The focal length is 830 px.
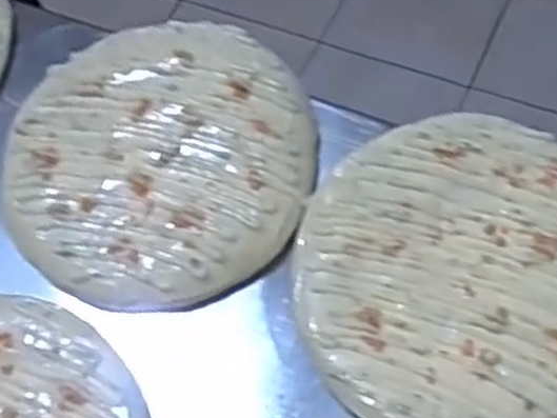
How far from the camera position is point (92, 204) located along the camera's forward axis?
0.53m

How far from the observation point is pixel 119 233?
20.35 inches

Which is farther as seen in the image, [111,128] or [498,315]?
[111,128]

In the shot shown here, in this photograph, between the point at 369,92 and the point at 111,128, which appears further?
the point at 369,92

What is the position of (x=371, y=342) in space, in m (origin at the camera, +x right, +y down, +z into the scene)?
(0.052, 0.075, 0.464)

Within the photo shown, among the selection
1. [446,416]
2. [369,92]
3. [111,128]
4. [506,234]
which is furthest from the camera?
[369,92]

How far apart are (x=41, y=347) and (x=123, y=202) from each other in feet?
0.33

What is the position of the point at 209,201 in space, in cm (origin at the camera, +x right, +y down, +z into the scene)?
(-4.2, -0.4, 51.6)

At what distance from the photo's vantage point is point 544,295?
0.46 meters

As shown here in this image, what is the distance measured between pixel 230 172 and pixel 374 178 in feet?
0.30

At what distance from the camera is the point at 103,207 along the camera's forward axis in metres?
0.53

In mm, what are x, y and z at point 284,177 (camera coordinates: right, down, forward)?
(4, -19, 517)

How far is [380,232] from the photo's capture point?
492 mm

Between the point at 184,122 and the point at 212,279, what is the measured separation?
10.6 cm

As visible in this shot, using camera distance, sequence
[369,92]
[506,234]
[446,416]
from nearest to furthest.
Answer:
[446,416]
[506,234]
[369,92]

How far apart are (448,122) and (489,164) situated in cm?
3.9

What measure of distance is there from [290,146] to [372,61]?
37.41 inches

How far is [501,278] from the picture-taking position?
47.0 centimetres

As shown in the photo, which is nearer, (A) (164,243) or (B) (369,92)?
(A) (164,243)

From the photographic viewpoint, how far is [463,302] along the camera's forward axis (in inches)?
18.41

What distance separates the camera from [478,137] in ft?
1.66

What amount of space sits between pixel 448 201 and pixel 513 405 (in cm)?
12.7

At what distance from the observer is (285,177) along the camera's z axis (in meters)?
0.52
